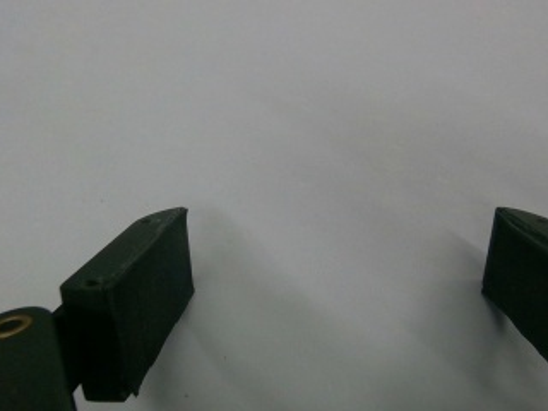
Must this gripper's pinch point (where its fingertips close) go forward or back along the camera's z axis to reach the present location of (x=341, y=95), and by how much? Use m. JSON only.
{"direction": "forward", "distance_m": 0.021}

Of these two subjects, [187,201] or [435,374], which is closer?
[435,374]

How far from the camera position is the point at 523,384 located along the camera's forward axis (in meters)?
0.083

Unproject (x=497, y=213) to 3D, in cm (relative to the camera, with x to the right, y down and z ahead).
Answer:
(4.9, 0.2, 7.8)

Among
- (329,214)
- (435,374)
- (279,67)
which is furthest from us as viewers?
(279,67)

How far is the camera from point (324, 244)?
0.345 ft

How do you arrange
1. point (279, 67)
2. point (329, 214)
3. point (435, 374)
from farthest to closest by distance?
point (279, 67), point (329, 214), point (435, 374)

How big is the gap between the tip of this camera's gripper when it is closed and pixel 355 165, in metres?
0.021

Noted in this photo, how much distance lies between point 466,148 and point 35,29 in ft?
0.585

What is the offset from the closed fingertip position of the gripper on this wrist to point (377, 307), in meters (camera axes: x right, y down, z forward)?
(0.008, 0.020, -0.016)

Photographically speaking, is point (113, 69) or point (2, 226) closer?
point (2, 226)

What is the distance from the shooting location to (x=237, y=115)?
13.1 centimetres

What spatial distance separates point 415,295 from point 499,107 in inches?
2.99

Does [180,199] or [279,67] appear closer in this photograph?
[180,199]

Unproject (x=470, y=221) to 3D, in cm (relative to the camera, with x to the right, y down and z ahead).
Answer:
(5.8, 0.5, 10.4)

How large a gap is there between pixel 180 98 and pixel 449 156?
0.095 meters

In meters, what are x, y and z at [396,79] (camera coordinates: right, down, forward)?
(0.045, -0.046, 0.133)

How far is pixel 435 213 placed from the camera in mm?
106

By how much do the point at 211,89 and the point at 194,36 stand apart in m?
0.032

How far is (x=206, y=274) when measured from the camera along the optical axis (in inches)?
4.13

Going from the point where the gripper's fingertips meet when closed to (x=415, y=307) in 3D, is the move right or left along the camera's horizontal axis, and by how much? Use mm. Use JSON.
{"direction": "right", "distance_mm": 18}

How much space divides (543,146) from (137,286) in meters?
0.125

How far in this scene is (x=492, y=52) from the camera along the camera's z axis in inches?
5.33

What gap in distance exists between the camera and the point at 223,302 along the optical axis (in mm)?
101

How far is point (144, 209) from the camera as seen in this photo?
11.7cm

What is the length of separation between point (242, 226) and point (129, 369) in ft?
0.176

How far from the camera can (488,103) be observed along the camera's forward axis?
0.124 m
